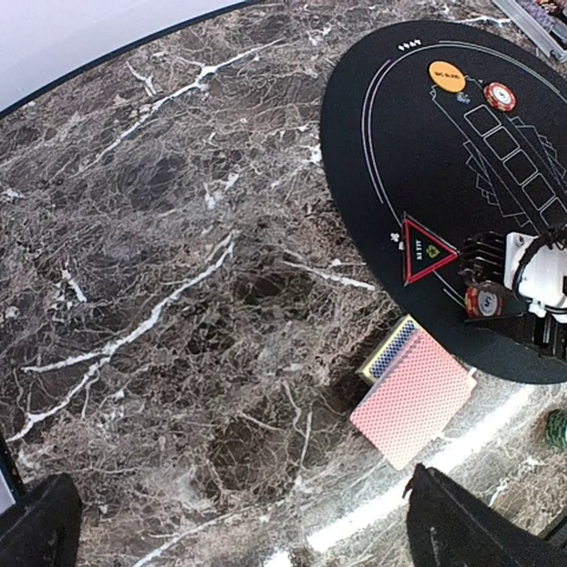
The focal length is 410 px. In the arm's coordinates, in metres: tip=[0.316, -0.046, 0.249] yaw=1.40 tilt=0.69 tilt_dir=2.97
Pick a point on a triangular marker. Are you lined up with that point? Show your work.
Triangular marker: at (429, 253)
Where the gripper would land if lowered vertically: (242, 428)
Offset right in the image ≈ 0.179 m
Offset up in the image ≈ 0.147 m
Image right, in the arm's axes = (cos(yaw), sin(yaw)) = (cos(1.40), sin(1.40)) = (0.170, 0.985)
Image up, in the arm's axes = (-sin(yaw), cos(yaw)) = (-0.985, 0.170)
Move = offset right * image right + offset up * image up = 0.179 * (0.170, 0.985) + 0.147 * (-0.985, 0.170) = (-0.114, 0.201) m
Target = tip + move = (0.316, -0.046) + (-0.114, 0.201) = (0.202, 0.155) m
Distance to move = sqrt((-0.114)^2 + 0.201^2) = 0.231 m
Lined up (within 0.02 m)? 0.231 >= 0.02, so no
